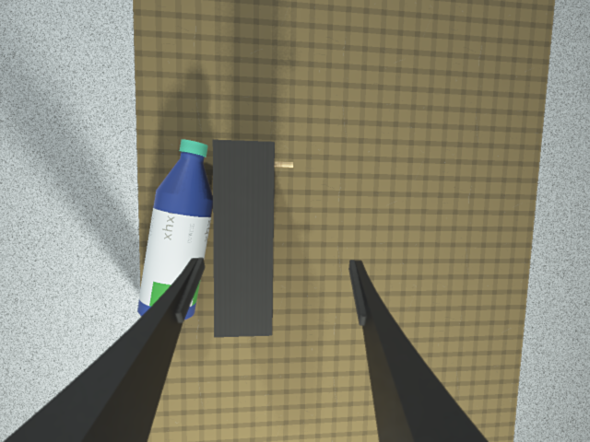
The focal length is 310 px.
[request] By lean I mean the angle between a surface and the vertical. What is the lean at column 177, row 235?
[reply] about 81°
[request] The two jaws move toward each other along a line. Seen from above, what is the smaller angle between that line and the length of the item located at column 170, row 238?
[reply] about 80°
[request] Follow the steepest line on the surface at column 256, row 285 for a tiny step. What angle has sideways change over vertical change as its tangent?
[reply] about 90°
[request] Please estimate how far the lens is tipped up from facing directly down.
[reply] about 8°
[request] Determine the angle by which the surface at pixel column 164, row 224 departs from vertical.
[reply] about 71°
